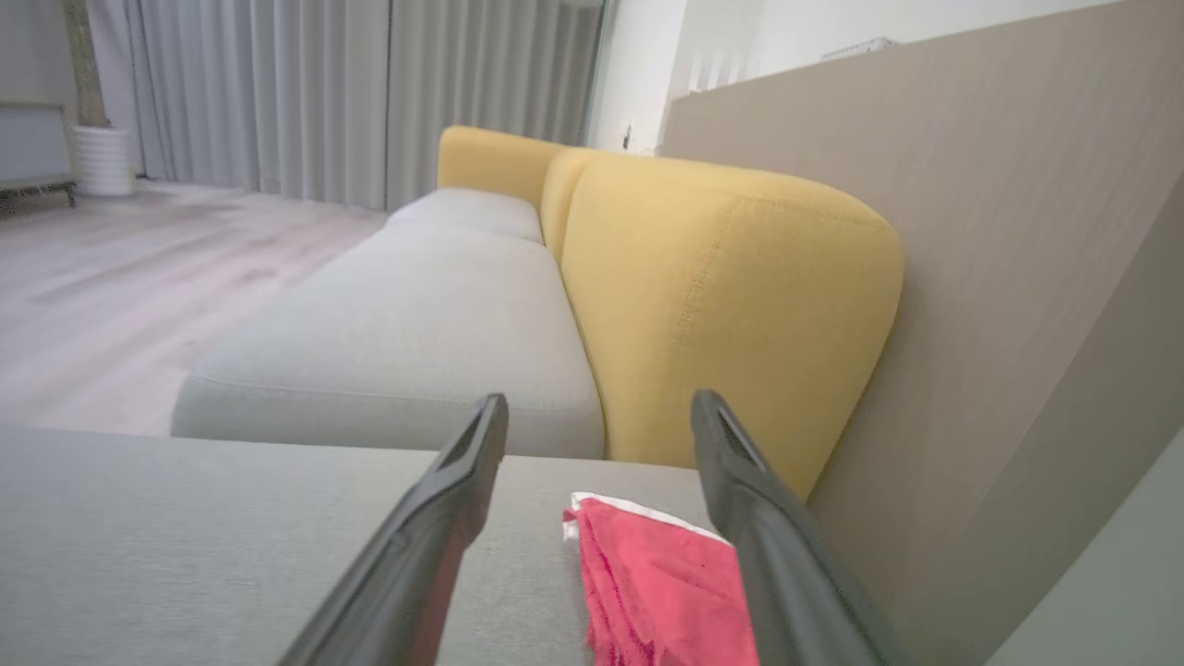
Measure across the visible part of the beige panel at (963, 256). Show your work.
Real size ≈ 73.2 cm
Edge pixels: (914, 42), (1043, 596)
Size in pixels = √((1043 − 914)² + (596 − 42)²) = 569 px
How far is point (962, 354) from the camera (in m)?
0.512
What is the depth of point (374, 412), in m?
0.589
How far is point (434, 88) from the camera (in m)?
3.192
